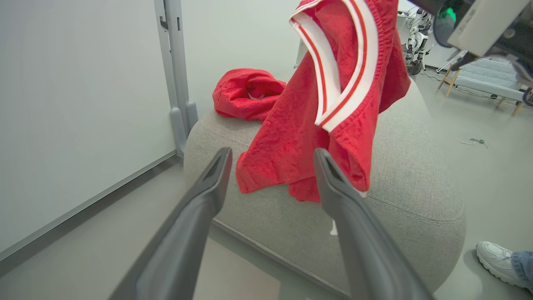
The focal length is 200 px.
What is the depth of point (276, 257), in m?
0.436
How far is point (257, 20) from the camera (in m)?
0.904
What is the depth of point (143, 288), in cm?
4.8
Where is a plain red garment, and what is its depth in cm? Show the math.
Location: (248, 90)
Endpoints: (244, 119), (252, 69)
Span in pixels = √((252 − 244)² + (119 − 69)²) = 51 px
Real span ≈ 9.5 cm
Distance = focal length × real span ÷ span in pixels = 200 × 9.5 ÷ 51 = 37.3 cm
